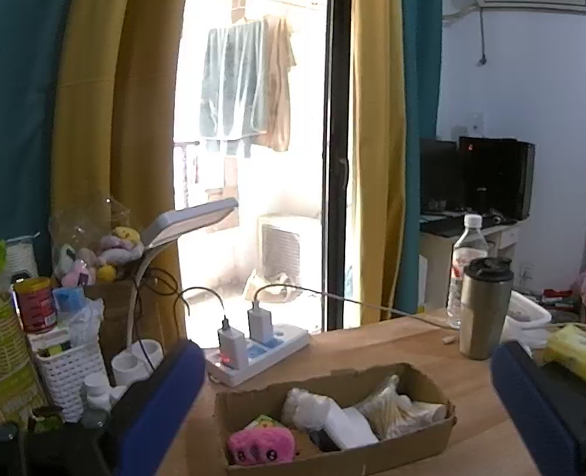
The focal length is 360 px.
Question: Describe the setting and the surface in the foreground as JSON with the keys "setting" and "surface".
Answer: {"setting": "indoor room beside a bright glass door", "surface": "wooden tabletop"}

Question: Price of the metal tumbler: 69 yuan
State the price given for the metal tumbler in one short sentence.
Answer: The metal tumbler is priced at 69 yuan.

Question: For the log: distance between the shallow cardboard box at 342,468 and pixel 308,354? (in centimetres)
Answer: About 29.5 centimeters, straight-line.

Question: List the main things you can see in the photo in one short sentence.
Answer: There is a cardboard box of small items, a power strip with chargers, a desk lamp, a metal tumbler, a plastic bottle, curtains and monitors.

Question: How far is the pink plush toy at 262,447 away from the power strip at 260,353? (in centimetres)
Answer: I'd say 25.3 centimeters.

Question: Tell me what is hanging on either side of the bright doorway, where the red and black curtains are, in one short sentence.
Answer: The curtains beside the doorway are yellow and teal, not red and black.

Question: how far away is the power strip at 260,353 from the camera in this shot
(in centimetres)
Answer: I'd say 57.2 centimeters.

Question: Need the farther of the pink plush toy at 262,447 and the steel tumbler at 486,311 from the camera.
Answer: It's the steel tumbler.

